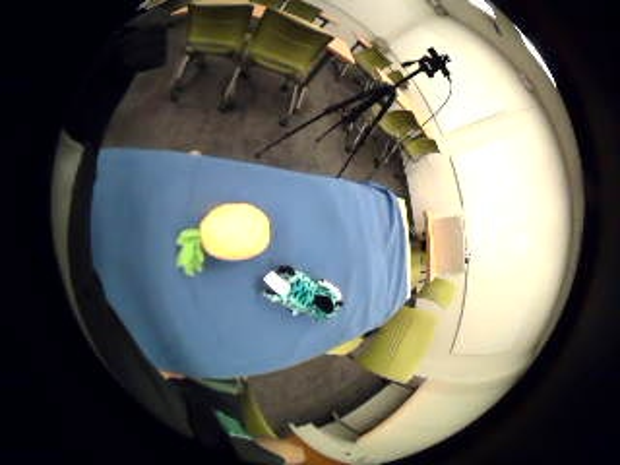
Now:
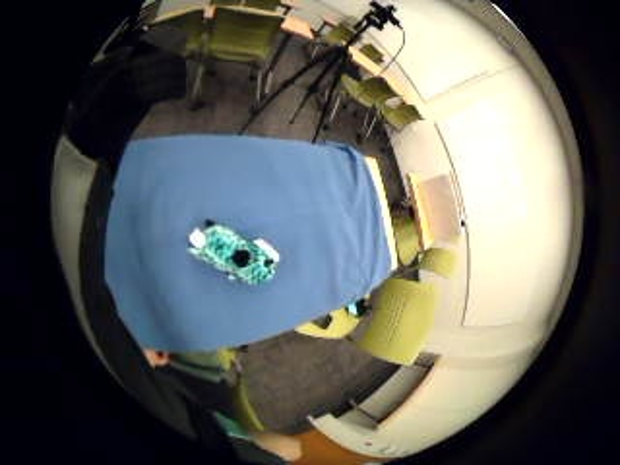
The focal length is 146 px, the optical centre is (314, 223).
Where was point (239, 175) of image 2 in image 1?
[308, 217]
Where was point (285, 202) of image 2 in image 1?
[342, 244]
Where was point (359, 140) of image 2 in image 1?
[376, 164]
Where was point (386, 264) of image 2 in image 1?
[403, 295]
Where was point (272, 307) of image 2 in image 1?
[320, 333]
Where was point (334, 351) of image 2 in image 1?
[328, 366]
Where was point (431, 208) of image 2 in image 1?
[441, 245]
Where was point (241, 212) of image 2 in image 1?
[308, 253]
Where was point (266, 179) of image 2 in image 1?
[330, 222]
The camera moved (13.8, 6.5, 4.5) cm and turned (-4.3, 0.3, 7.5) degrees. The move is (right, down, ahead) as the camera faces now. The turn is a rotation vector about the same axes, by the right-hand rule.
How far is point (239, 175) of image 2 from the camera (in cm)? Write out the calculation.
Match in image 1: (308, 217)
Lens distortion: too large to triangulate
Depth ≈ 27.3 cm
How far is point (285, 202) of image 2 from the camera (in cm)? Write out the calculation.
Match in image 1: (342, 244)
Lens distortion: small
With the camera's turn undone = (342, 244) rotated by (4.3, -0.3, -7.5) degrees = (343, 229)
Parallax in x = 343 - 285 = 58 px
Pixels from centre = 343 - 314 = 29 px
Depth = (focal length · move right - pixels from centre · move ahead) / parallax = (146 · 13.8 - 29 · 4.5) / 58 = (2014.8 - 130.5) / 58 = 1884.3 / 58 = 32.5 cm
